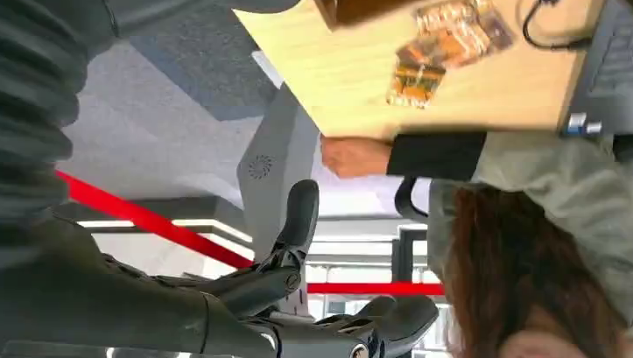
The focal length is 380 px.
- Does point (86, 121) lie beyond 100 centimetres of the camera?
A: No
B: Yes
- B
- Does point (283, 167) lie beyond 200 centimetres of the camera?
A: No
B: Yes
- A
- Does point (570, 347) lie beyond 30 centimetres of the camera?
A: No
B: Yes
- B
